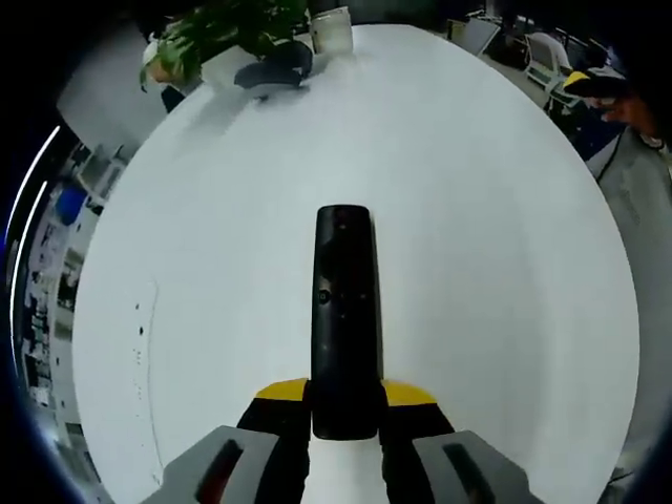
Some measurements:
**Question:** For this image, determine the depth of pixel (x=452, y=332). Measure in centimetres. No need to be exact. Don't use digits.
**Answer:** Thirteen centimetres.

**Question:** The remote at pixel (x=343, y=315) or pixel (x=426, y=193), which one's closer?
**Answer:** The remote at pixel (x=343, y=315).

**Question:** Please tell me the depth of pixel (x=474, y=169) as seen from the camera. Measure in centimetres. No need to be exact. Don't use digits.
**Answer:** Seventeen centimetres.

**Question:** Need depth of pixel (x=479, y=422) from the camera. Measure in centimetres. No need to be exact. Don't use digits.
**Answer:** Ten centimetres.

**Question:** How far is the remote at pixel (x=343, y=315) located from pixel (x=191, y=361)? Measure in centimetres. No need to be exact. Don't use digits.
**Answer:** Fifteen centimetres.

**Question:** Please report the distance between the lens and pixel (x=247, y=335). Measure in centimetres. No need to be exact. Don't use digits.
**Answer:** Fifteen centimetres.

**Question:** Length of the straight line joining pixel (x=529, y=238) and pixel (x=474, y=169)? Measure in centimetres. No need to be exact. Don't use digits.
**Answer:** Eight centimetres.

